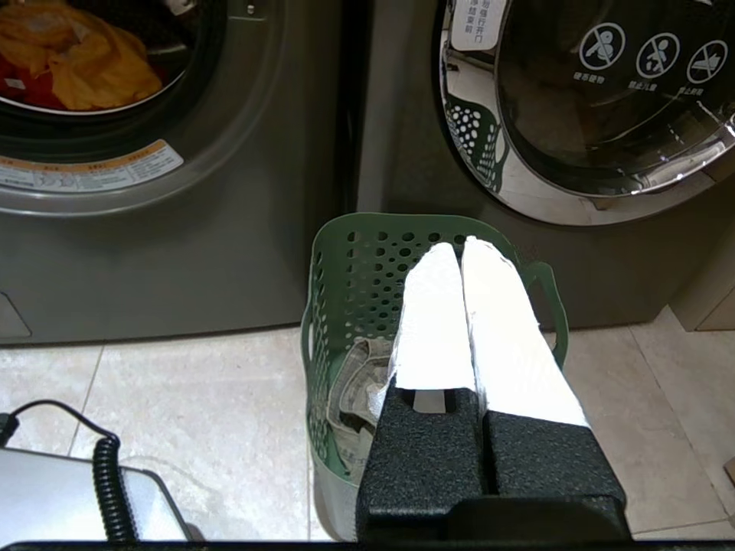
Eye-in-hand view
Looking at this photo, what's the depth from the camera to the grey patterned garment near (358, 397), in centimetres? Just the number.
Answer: 78.3
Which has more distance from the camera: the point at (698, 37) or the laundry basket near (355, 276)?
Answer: laundry basket near (355, 276)
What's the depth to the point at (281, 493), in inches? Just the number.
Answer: 29.0
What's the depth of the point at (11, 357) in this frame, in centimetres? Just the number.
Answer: 85.4
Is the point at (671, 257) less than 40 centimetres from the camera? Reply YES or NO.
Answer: NO
